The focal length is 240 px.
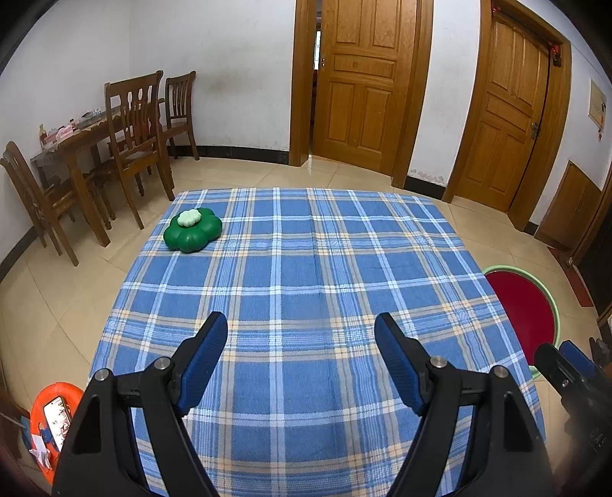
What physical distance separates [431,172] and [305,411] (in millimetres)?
1908

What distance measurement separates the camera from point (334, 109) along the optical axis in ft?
5.855

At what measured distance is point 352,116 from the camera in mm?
1761

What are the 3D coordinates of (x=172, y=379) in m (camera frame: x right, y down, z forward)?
(-0.045, 0.043, 0.063)

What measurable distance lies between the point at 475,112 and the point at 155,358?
2067 mm

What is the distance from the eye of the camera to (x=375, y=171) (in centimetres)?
197.7

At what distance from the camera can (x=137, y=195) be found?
5.182 ft

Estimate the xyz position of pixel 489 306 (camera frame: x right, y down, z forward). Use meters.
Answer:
(0.276, 0.079, 0.262)

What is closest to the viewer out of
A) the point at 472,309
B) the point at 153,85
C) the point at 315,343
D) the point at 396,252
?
the point at 315,343

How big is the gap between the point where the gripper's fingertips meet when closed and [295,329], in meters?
0.124

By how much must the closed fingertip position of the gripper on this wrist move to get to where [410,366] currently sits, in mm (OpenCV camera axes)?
(39, 6, -59)

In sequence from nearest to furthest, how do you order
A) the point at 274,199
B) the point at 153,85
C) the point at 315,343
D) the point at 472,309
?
the point at 315,343
the point at 472,309
the point at 274,199
the point at 153,85

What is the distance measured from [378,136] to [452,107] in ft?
2.367

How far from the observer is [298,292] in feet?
0.927

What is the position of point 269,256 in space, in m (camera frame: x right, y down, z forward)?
(-0.046, 0.005, 0.326)

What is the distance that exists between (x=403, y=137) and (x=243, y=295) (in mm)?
1790

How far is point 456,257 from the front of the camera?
341 millimetres

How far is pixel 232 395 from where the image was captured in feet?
0.610

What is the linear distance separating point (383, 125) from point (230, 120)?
52.45 inches

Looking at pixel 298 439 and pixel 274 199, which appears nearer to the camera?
pixel 298 439

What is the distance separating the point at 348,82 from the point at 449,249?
1.875 metres

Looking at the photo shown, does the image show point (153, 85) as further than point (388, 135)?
No

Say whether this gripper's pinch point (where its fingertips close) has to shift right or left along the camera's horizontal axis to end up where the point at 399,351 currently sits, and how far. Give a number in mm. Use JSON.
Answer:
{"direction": "right", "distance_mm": 38}

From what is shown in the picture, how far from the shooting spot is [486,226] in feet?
4.860

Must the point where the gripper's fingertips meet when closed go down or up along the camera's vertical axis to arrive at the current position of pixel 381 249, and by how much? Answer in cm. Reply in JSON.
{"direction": "up", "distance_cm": 3.9}

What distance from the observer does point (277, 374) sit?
0.207 meters

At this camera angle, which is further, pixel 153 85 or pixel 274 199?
pixel 153 85
